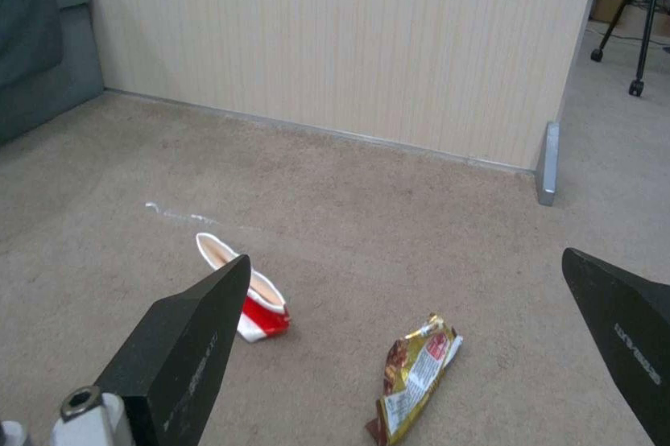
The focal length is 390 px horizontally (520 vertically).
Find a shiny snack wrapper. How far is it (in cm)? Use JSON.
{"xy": [412, 374], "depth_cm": 52.3}
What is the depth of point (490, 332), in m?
0.637
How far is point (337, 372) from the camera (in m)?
0.551
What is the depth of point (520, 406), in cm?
54.4
